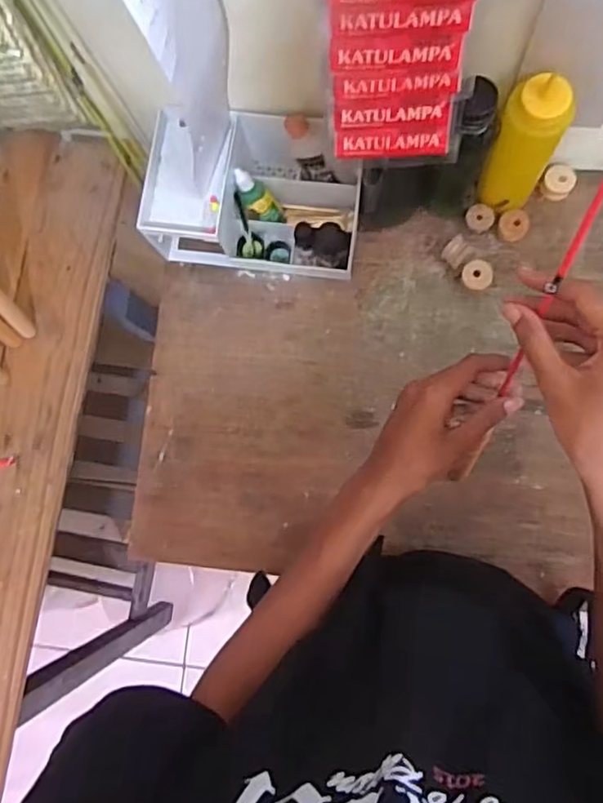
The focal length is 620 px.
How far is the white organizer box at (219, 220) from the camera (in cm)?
70.3
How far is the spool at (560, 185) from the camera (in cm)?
71.0
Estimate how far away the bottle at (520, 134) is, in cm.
63.0
